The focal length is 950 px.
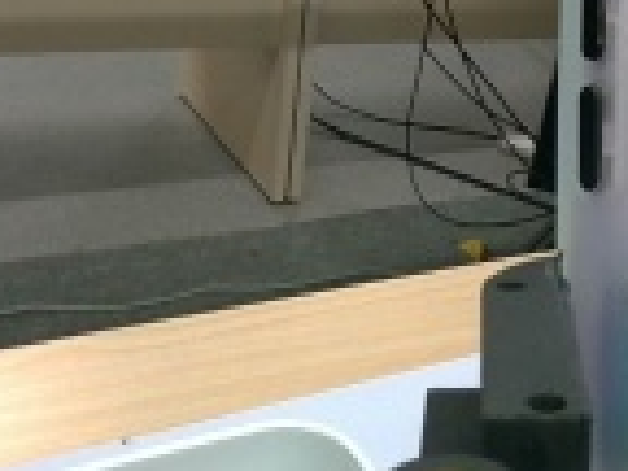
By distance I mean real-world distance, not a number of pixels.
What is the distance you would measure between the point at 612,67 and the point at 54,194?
180.1 centimetres

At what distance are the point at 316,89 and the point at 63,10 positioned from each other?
0.567 metres

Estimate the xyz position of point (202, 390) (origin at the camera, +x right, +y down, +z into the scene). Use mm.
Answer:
(-47, 70, 442)

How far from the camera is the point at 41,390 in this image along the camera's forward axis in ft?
1.440

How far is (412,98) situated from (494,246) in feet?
1.104

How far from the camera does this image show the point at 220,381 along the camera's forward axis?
17.68 inches

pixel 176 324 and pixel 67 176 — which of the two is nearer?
pixel 176 324

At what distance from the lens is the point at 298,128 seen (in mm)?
1786

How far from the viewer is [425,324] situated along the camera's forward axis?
1.633 feet

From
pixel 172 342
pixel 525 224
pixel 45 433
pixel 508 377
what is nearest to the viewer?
pixel 508 377

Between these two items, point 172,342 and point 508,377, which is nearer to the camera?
point 508,377

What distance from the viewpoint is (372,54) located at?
1.854 m

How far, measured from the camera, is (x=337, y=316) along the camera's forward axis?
1.649ft

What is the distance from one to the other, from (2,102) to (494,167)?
3.366 ft

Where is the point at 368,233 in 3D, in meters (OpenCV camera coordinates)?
(0.109, -0.003, 1.807)

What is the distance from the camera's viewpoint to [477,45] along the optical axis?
1.823 meters

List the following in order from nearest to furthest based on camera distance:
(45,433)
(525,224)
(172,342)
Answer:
(45,433) < (172,342) < (525,224)

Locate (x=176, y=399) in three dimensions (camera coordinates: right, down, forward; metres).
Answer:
(-0.058, 0.073, 0.438)

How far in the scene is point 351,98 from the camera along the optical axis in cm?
189.7

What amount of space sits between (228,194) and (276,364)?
1.441 metres

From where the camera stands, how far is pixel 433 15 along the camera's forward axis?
1716 mm

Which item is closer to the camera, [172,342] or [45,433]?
[45,433]

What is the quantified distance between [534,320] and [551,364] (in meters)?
0.013
